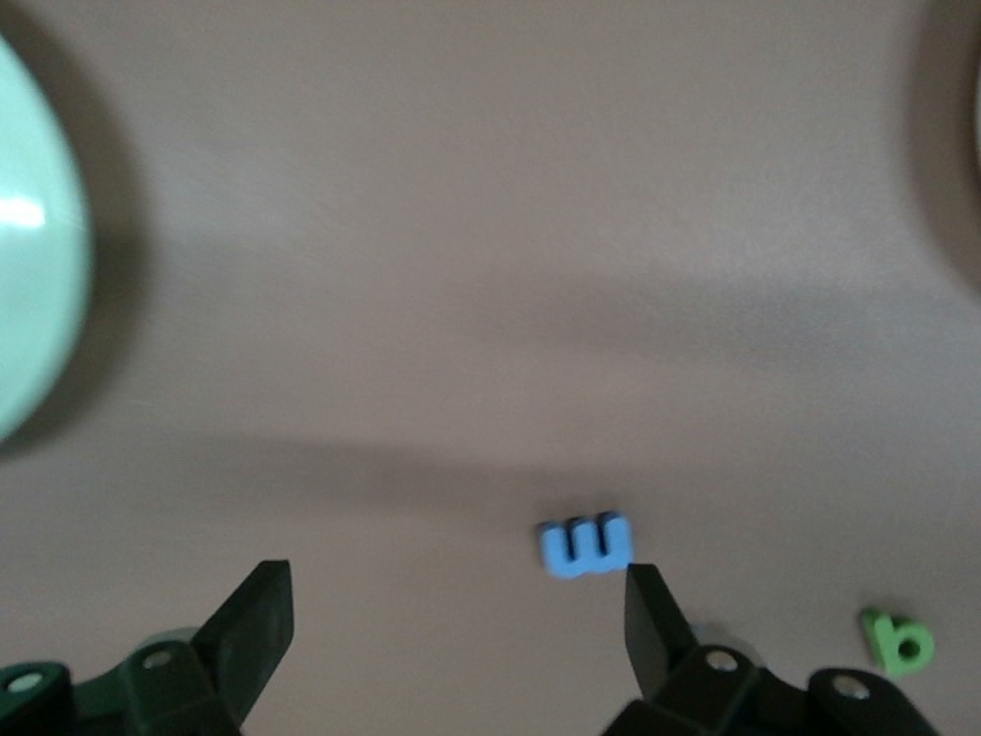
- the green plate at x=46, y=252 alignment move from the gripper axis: 6 inches to the left, 4 inches up
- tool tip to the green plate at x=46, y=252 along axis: 3 inches
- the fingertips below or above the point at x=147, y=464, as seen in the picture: below
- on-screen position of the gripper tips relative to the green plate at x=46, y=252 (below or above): below
